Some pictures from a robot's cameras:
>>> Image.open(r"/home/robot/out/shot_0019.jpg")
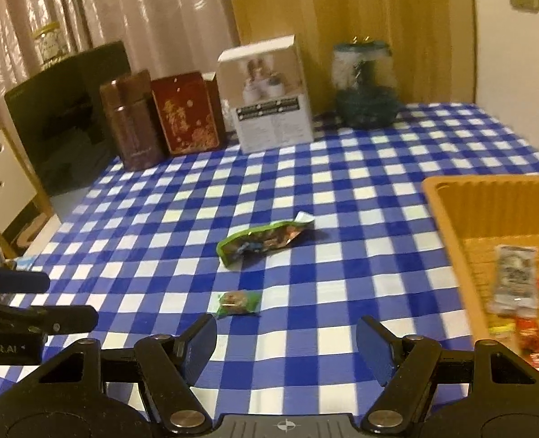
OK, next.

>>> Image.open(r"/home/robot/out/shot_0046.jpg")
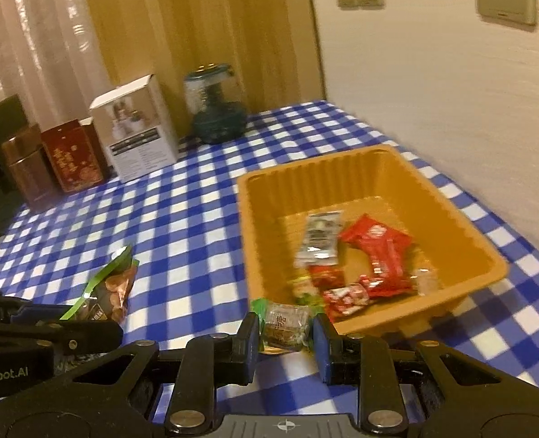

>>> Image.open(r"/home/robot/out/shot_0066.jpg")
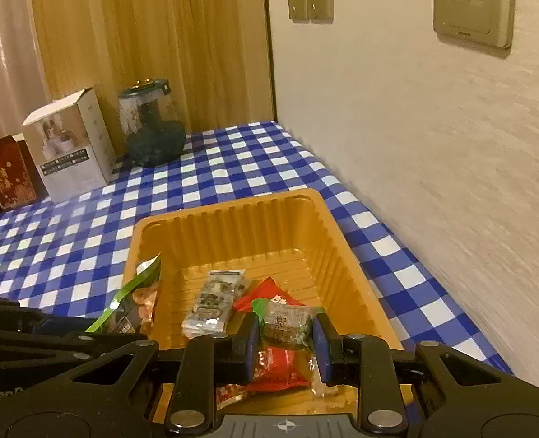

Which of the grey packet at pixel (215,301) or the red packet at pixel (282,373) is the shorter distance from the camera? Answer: The red packet.
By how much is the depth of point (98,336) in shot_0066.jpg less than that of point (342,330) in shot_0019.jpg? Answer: 0.134m.
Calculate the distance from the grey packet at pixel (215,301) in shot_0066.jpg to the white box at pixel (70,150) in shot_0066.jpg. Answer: 0.453m.
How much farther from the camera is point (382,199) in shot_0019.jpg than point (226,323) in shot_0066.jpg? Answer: 0.118m.
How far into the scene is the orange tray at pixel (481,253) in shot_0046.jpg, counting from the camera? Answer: 0.249m.
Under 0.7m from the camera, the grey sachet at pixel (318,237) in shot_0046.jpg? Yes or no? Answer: Yes.
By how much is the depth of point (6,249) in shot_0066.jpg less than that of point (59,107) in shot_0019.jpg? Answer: 0.273m.
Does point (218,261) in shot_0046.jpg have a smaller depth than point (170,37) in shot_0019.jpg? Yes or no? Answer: Yes.
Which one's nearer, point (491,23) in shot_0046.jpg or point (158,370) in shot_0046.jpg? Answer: Point (158,370) in shot_0046.jpg.
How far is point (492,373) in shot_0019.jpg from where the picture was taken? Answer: 0.069m.
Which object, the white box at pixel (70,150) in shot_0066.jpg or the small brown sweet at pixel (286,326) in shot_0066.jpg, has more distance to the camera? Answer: The white box.
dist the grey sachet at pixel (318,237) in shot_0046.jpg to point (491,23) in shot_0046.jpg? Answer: 0.324m.
